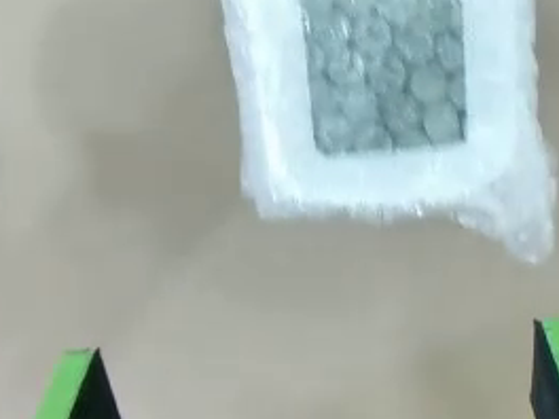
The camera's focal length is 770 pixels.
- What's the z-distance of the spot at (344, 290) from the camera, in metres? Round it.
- About 0.28 m from the camera.
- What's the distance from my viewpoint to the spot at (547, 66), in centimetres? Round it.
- I'd estimate 24 cm.
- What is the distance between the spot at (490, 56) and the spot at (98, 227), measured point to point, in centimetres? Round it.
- I'd say 16 cm.
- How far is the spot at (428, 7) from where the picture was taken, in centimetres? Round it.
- The spot at (428, 7) sits about 18 cm away.
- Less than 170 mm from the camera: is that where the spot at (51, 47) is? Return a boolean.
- false
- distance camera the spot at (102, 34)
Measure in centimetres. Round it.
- 25 cm from the camera.
